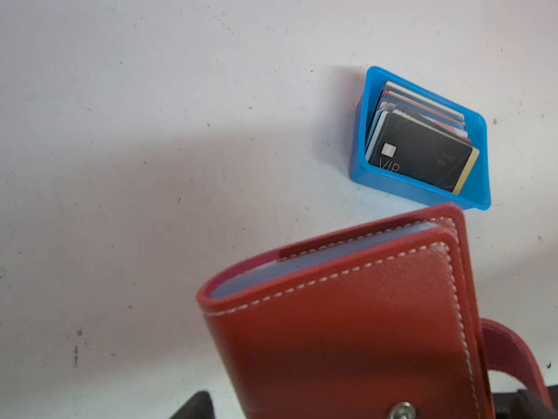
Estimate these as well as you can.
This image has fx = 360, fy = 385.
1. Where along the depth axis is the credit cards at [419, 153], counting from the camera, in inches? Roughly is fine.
Approximately 11 in
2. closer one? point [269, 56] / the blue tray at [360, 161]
The blue tray at [360, 161]
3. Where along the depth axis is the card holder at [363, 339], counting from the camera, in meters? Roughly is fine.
Approximately 0.08 m
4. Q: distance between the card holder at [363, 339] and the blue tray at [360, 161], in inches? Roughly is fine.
Approximately 8 in
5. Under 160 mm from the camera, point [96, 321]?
No
